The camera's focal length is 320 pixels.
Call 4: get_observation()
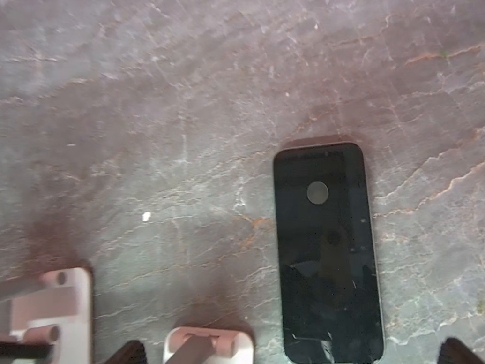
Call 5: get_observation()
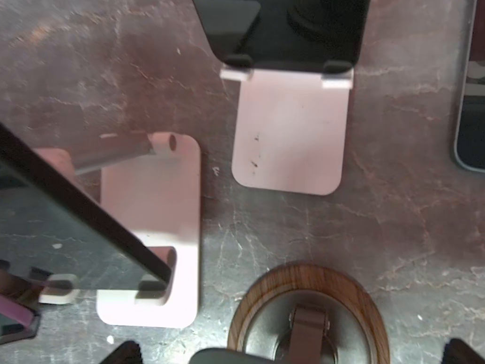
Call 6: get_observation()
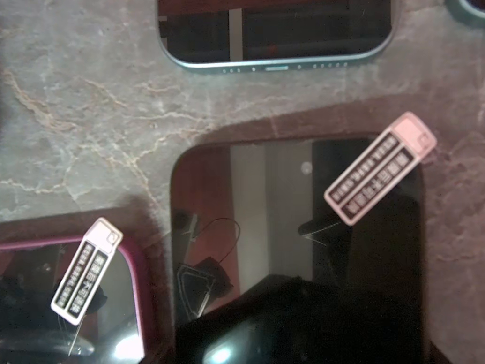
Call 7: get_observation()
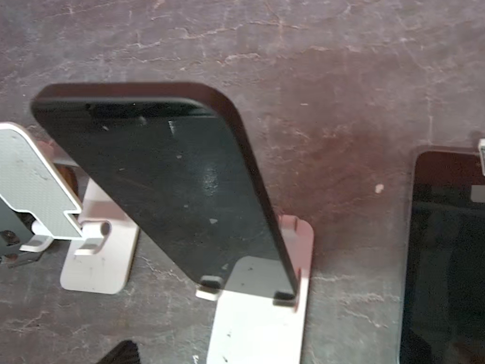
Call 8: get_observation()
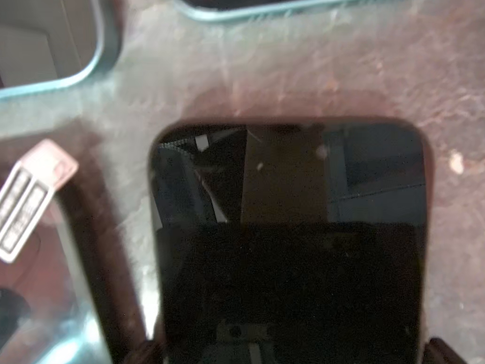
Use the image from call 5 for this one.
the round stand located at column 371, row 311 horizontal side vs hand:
right
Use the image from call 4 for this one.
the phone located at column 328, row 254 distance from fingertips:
5 in
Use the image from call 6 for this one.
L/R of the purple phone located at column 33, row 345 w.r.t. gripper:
left
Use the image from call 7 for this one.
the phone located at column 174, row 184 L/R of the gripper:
left
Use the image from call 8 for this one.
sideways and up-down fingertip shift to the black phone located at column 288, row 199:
right 0 in; up 2 in
